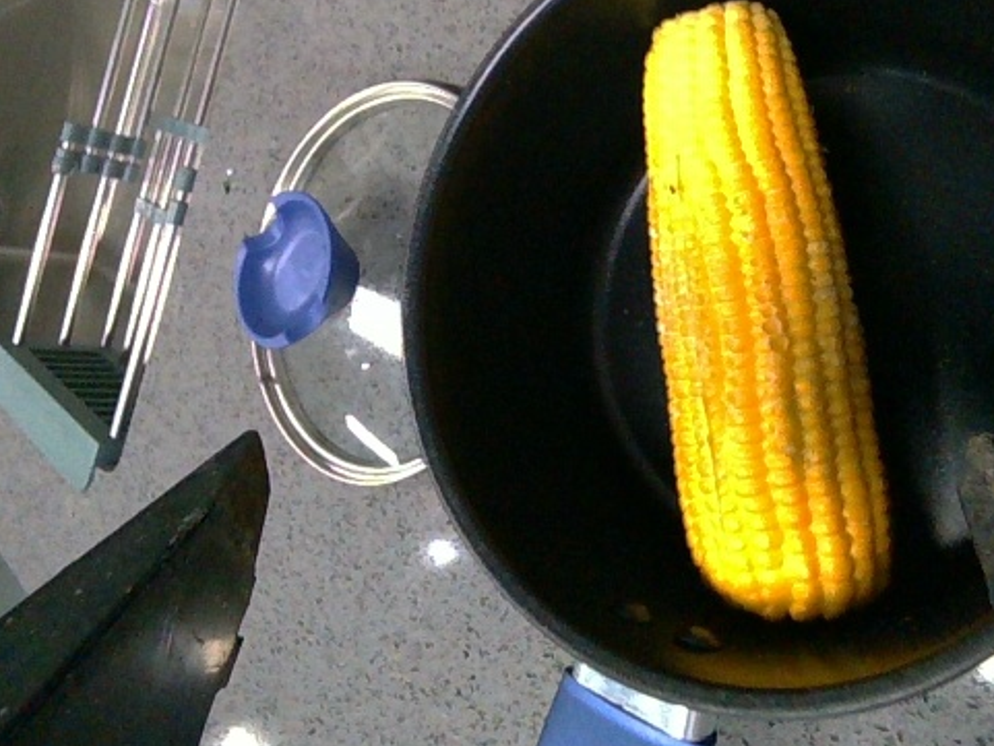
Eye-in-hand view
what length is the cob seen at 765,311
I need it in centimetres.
approx. 14.9 cm
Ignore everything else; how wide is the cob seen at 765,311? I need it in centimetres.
approx. 4.8 cm
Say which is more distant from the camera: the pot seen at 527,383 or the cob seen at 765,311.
the pot
